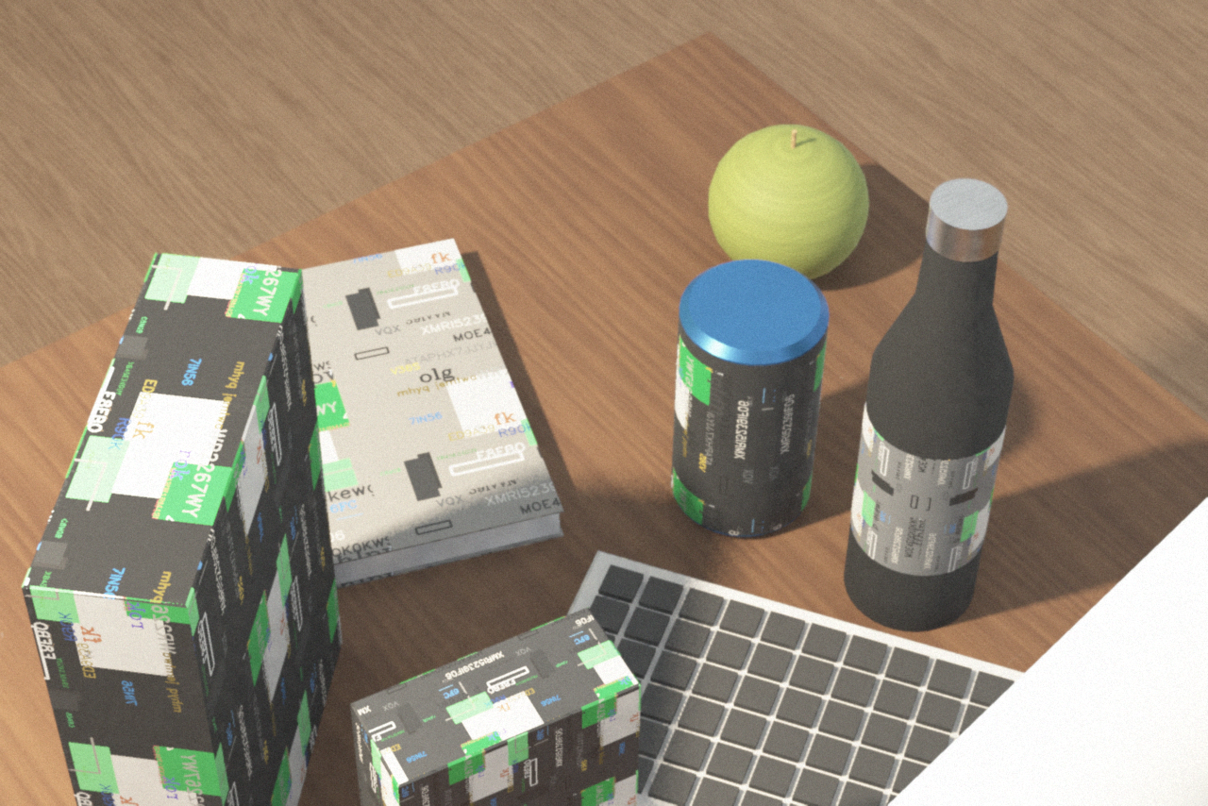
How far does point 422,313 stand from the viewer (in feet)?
3.973

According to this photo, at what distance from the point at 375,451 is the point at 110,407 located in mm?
284

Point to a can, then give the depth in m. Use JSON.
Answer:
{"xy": [747, 395], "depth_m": 1.063}

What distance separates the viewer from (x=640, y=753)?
3.388 ft

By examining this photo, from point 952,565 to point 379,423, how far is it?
28.2 centimetres

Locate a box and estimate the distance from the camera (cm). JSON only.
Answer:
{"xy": [193, 552], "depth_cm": 82.5}

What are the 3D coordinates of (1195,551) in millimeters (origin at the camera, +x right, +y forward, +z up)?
(113, 465, -28)

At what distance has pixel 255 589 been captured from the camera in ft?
2.973

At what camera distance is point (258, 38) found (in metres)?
2.709

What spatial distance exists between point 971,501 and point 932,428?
0.054 metres

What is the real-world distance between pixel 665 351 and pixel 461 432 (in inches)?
4.91

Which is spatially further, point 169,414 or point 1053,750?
point 169,414

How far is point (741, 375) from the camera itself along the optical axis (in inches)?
41.51

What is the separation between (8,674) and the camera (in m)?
1.076

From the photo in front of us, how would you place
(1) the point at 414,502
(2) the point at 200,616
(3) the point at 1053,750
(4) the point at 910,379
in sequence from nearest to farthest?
1. (3) the point at 1053,750
2. (2) the point at 200,616
3. (4) the point at 910,379
4. (1) the point at 414,502

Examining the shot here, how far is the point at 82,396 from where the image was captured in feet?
3.918

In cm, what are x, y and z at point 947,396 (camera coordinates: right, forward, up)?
(14.0, 99.3, 0.2)

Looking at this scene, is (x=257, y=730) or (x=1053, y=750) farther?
(x=257, y=730)

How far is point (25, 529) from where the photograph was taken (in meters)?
1.134
